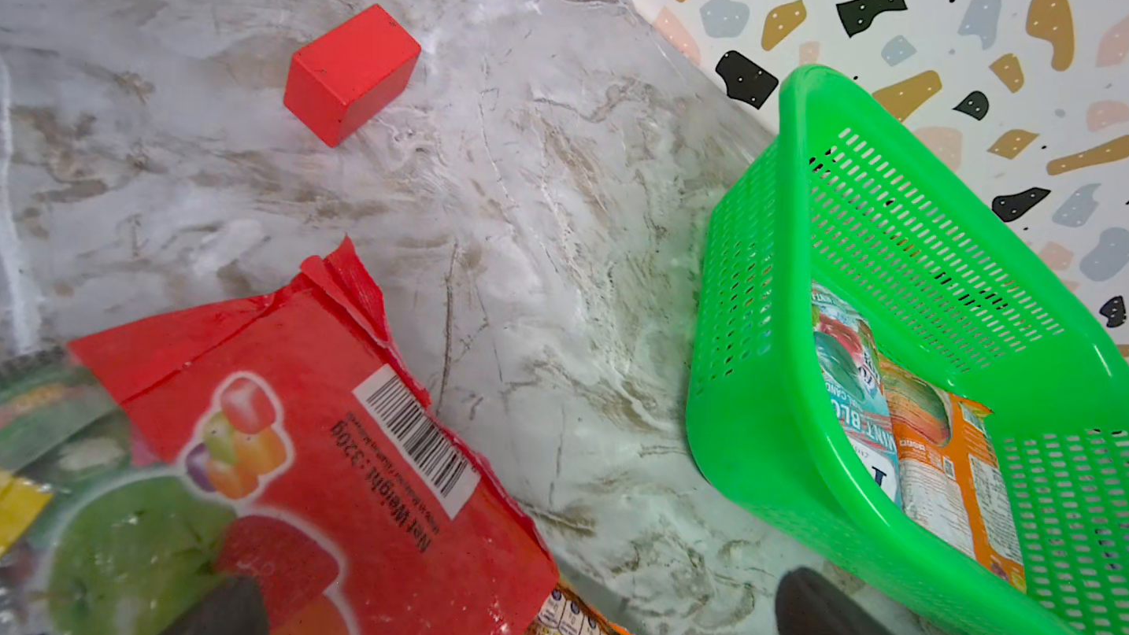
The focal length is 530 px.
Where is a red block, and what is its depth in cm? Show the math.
Location: (352, 71)
Opposite edges: (297, 115), (401, 27)
Span in pixels = √((401 − 297)² + (115 − 27)²) = 136 px
Real span ≈ 6.0 cm
Distance = focal length × real span ÷ span in pixels = 530 × 6.0 ÷ 136 = 23.4 cm
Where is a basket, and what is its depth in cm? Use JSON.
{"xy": [845, 209], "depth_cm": 35.5}
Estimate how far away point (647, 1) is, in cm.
44.3
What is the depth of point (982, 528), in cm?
33.6
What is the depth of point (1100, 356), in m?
0.379
